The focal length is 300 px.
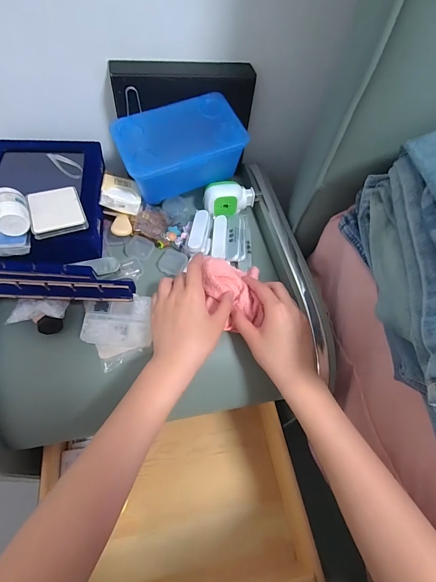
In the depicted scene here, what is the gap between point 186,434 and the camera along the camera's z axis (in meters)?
0.492

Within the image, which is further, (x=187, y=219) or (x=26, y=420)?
(x=187, y=219)

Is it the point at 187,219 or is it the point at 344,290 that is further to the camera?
the point at 187,219

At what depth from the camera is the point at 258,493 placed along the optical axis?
460mm

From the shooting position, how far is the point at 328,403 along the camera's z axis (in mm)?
300

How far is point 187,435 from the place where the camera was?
49.1 centimetres

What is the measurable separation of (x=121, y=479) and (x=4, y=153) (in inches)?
17.92

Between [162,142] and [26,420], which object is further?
[162,142]

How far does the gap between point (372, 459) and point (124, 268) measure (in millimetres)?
360

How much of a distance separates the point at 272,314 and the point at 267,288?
43 millimetres

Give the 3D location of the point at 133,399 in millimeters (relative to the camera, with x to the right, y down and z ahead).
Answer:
(-78, 101, 278)

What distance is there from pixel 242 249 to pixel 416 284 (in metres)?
0.242

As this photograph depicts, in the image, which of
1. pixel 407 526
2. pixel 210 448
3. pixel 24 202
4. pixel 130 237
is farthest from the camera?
pixel 210 448

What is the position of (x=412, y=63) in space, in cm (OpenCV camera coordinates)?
(28.7, -33.5, 44.2)

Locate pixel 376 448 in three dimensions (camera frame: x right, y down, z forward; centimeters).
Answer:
(19.1, 18.9, 36.1)

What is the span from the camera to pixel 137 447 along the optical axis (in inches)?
10.49

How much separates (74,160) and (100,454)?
429 mm

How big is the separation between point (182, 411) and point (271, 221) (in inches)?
13.16

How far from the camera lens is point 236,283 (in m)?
0.387

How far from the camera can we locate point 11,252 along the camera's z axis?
1.063 feet

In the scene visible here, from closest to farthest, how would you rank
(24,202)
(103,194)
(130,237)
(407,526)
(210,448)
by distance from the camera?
(407,526), (24,202), (103,194), (130,237), (210,448)

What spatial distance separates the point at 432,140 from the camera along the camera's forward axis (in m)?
0.272

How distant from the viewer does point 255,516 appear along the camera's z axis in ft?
1.461
